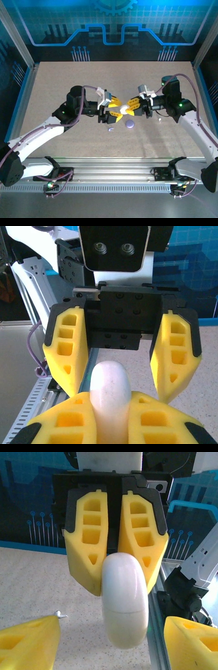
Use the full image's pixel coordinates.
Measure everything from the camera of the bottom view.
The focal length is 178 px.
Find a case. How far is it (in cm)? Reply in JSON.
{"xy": [124, 607], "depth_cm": 7.3}
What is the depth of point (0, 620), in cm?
42.0
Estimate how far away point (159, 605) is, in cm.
52.3
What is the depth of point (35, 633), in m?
0.07
